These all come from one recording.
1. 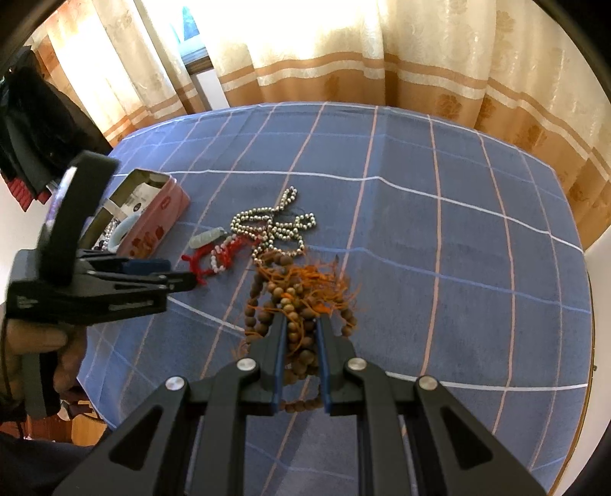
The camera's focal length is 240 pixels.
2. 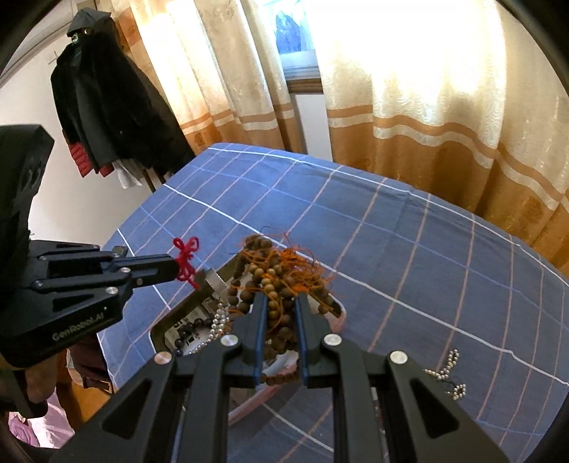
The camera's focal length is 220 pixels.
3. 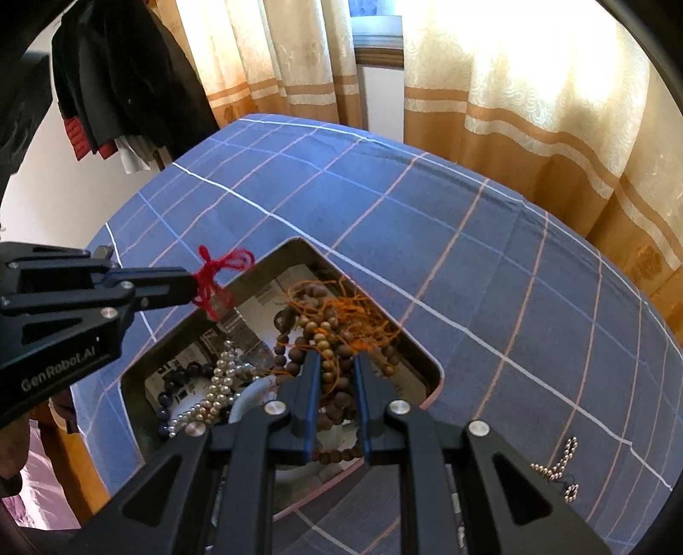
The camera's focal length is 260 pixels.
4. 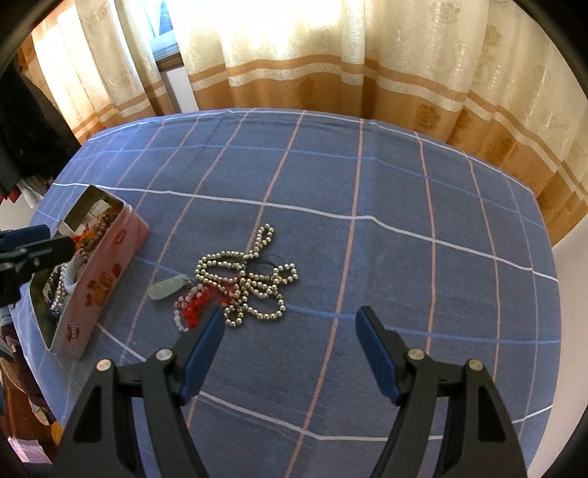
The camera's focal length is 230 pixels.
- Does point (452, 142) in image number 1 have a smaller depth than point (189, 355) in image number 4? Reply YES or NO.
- NO
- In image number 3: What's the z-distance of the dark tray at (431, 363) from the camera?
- 5.4 in
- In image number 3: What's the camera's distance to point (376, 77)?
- 22.7 in
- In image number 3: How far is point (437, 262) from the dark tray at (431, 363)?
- 4.4 in
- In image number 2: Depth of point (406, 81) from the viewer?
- 14.8 in
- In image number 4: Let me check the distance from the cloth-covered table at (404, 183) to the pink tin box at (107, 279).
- 13.8 in
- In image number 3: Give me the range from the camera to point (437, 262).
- 8.7 in
